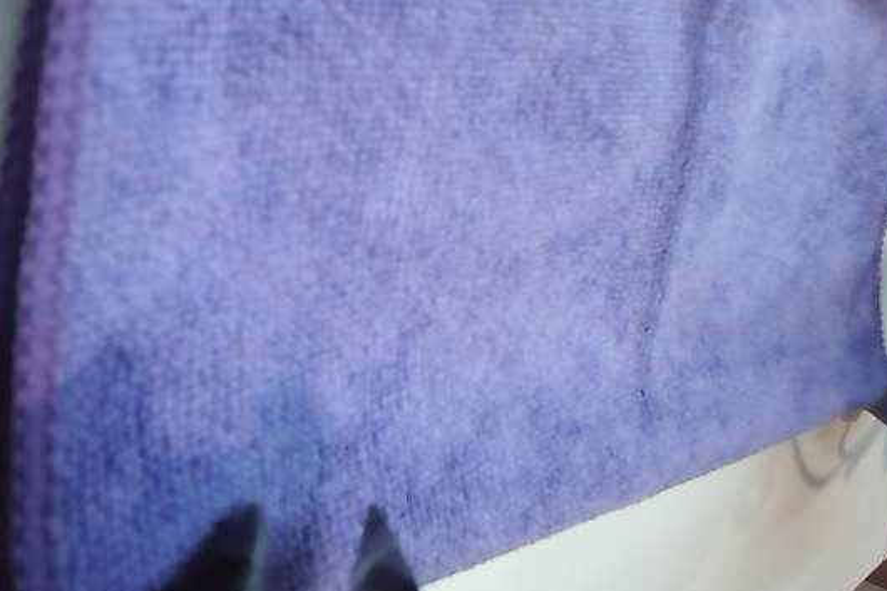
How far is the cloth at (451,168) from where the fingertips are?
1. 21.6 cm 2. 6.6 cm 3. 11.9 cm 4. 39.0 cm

2

